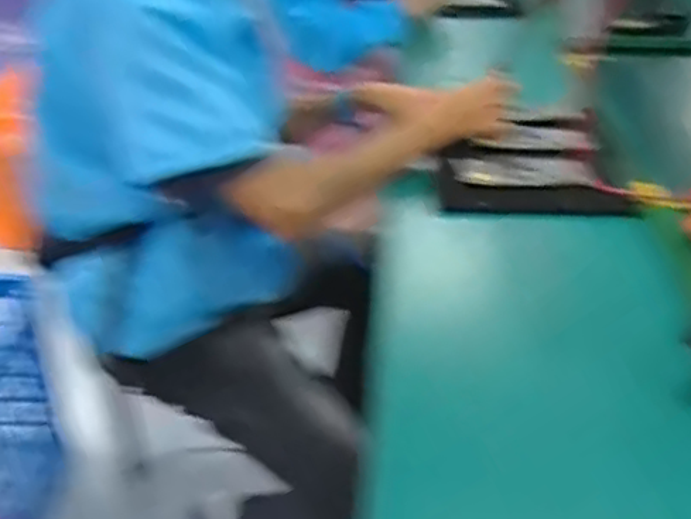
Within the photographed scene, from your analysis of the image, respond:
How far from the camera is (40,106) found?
3.695ft

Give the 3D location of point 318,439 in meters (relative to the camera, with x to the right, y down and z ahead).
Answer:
(-0.035, 0.236, 1.073)

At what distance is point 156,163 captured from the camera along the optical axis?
0.878 meters

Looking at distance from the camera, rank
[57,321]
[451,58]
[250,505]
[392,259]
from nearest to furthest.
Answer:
[392,259], [250,505], [57,321], [451,58]

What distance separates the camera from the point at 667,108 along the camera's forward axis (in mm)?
1327

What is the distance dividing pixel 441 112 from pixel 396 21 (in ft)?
1.990

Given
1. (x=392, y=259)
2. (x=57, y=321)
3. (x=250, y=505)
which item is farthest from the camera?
(x=57, y=321)

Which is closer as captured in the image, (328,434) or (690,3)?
(328,434)

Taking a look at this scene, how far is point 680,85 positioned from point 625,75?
0.303ft

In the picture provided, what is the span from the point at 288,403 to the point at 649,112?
30.56 inches

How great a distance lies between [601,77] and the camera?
1.369 m

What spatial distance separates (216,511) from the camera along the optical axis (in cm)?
132.4

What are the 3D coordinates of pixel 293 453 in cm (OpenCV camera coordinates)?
(-6.9, 26.0, 109.8)

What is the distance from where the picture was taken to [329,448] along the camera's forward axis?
107.7 centimetres

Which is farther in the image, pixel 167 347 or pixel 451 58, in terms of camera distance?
pixel 451 58

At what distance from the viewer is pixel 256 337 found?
3.499 feet

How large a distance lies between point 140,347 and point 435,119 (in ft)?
1.506

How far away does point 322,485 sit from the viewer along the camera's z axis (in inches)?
43.54

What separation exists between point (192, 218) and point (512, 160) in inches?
15.66

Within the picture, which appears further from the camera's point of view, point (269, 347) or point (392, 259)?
point (269, 347)

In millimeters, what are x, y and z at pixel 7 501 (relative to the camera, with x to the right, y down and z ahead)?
(-531, 381, 1320)

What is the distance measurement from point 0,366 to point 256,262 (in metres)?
0.656

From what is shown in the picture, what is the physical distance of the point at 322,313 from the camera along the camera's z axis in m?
1.377
